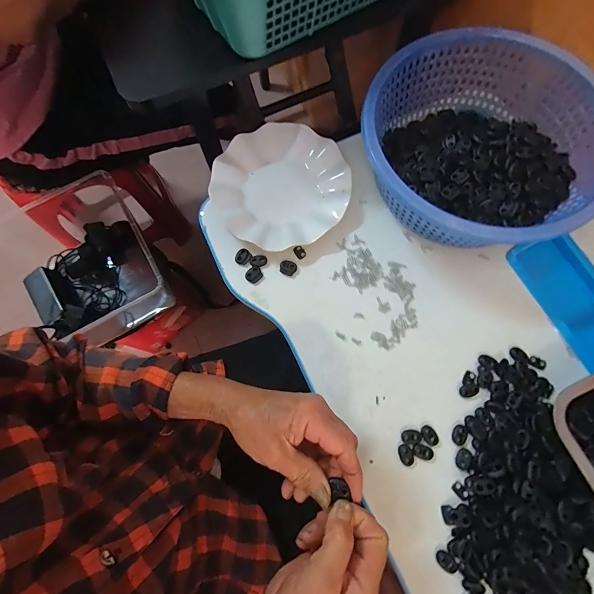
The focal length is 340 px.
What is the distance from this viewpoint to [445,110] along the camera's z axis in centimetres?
49.0

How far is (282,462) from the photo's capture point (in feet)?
0.898

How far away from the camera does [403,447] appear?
370mm

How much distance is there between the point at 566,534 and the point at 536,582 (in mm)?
52

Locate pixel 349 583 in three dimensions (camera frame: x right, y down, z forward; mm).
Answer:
(39, 210, 248)

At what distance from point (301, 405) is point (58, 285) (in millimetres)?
723

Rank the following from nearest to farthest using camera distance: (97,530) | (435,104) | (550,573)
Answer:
(97,530)
(550,573)
(435,104)

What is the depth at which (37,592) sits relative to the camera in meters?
0.203

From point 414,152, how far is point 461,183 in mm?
73

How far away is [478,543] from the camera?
33.0 cm

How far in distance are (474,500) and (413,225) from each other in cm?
30.7

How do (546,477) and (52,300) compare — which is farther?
(52,300)

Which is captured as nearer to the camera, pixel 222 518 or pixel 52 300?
pixel 222 518

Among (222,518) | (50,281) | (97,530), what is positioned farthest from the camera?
(50,281)

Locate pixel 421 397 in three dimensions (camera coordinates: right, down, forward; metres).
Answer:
(0.141, 0.114, 0.386)

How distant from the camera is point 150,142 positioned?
717 mm

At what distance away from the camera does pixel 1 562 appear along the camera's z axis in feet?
0.584

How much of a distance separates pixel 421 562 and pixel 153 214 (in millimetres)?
1038

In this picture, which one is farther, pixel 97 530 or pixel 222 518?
pixel 222 518

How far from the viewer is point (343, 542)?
0.823ft

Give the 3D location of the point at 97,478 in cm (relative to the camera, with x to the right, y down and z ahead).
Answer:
(-17.5, 15.9, 29.7)

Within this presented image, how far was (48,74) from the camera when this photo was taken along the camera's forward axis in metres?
0.557

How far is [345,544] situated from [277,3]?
0.496m
